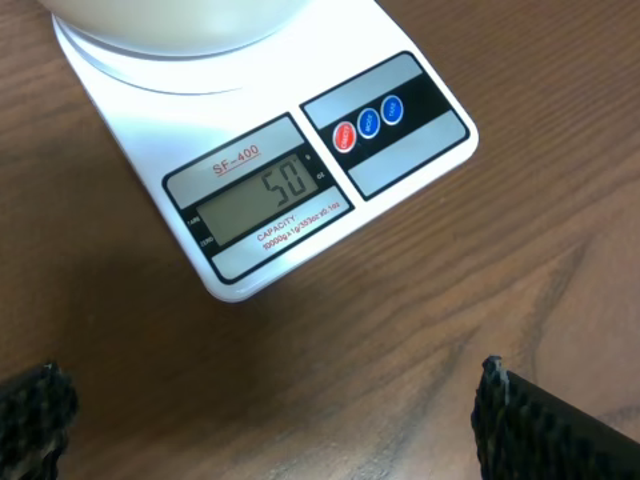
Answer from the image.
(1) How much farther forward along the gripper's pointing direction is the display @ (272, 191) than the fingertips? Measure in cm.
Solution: 10.9
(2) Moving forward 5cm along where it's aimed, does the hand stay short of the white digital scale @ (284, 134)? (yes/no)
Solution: Yes
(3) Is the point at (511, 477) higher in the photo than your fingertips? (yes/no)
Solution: No
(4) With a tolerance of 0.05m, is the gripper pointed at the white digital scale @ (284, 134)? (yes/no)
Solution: Yes
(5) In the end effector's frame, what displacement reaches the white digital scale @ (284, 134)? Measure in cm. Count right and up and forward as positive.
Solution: [0.4, 2.9, 12.8]
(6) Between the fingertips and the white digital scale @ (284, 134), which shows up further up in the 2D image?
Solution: The white digital scale @ (284, 134)
